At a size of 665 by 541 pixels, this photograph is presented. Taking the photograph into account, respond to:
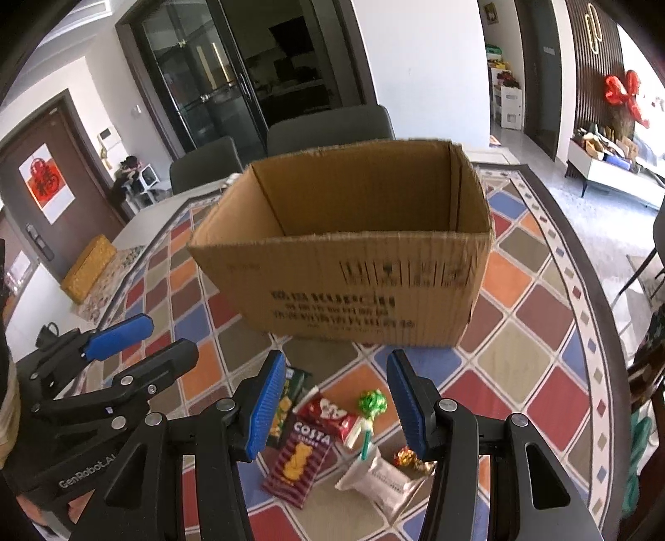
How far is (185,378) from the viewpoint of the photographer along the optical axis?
0.930 feet

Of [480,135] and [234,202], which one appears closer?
[234,202]

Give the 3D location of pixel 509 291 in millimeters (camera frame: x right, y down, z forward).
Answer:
(205, 5, 253)

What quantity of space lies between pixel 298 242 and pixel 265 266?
0.132 ft

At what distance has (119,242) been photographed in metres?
0.741

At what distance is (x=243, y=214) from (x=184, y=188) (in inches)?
33.48

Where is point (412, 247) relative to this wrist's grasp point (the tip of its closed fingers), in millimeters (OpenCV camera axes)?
(41, -58, 7)

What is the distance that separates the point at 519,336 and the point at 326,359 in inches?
8.28

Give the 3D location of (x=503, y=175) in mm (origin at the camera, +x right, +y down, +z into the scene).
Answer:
(338, -224, 402)

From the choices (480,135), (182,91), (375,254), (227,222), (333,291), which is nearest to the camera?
(375,254)

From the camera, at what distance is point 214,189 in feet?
2.257

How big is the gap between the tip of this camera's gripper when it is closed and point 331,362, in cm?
13.6

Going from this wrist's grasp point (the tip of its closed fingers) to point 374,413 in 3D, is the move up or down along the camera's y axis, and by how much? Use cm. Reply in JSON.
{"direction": "down", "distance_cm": 7.1}

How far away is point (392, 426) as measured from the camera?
0.661ft

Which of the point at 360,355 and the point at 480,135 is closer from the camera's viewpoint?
the point at 360,355

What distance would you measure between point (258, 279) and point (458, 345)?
0.197 meters

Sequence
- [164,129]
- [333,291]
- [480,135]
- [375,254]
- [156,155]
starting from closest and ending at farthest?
[375,254] < [333,291] < [480,135] < [164,129] < [156,155]

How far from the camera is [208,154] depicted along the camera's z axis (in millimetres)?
792

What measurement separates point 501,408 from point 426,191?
0.765ft

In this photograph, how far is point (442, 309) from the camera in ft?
0.581

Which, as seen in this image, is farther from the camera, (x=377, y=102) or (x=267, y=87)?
(x=267, y=87)

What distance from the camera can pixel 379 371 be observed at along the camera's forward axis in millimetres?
239

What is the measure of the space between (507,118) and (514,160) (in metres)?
3.103

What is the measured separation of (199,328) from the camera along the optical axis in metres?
0.333

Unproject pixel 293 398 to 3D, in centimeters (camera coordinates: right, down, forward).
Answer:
(-4.1, 10.9, 23.1)

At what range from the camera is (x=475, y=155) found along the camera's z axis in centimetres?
47.5

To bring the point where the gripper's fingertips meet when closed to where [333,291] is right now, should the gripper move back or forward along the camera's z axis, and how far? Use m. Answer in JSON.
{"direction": "forward", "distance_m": 0.059}
